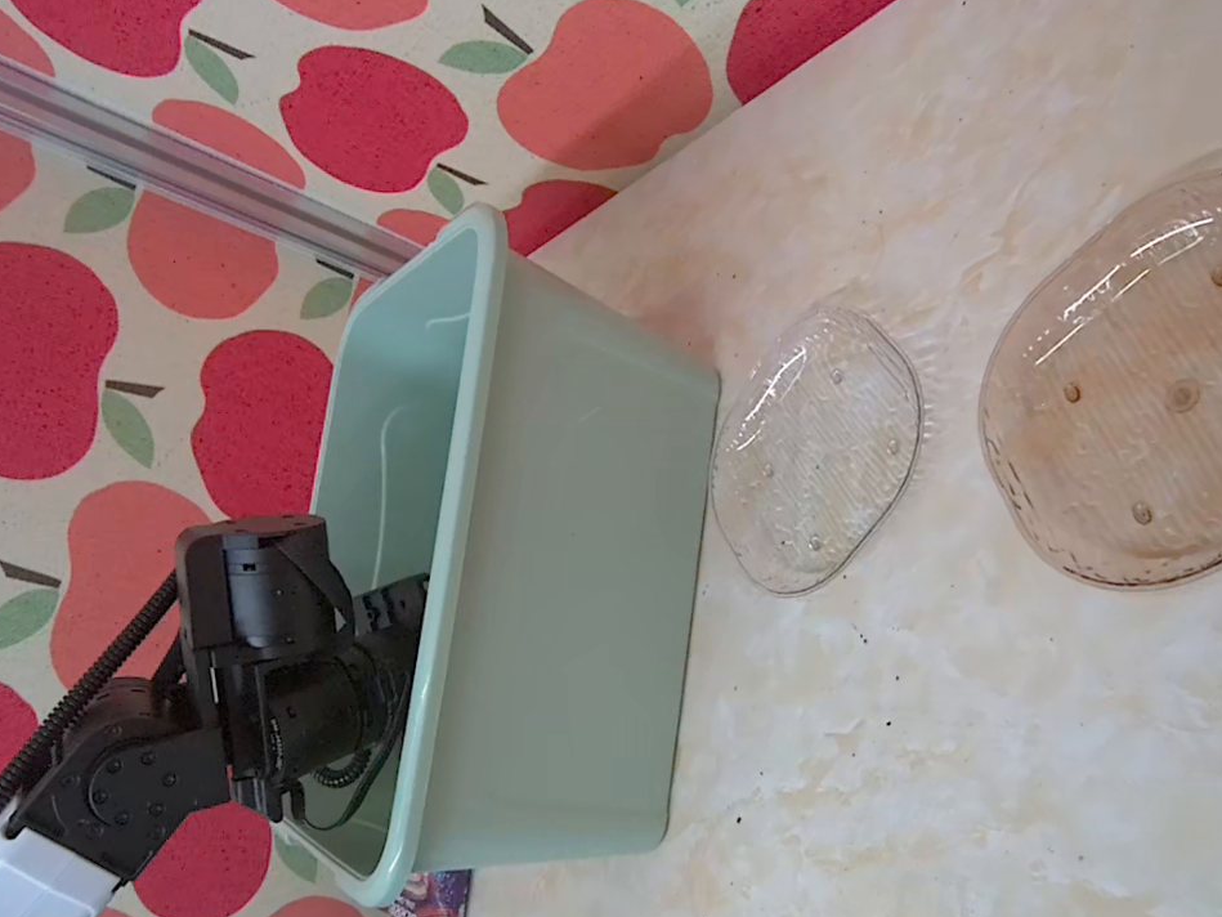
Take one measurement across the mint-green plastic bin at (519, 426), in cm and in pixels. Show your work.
Actual span ~ 30.7 cm
Edges: (464, 867), (539, 269)
Span in pixels = sqrt((539 - 464)**2 + (867 - 269)**2) = 603 px
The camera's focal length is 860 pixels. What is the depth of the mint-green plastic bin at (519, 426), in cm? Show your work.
Distance = focal length * actual span / span in pixels = 860 * 30.7 / 603 = 43.8 cm
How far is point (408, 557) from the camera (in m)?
0.672
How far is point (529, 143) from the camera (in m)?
0.718
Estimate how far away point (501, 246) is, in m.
0.455
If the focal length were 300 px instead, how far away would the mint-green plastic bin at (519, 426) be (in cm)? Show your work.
Distance = focal length * actual span / span in pixels = 300 * 30.7 / 603 = 15.3 cm
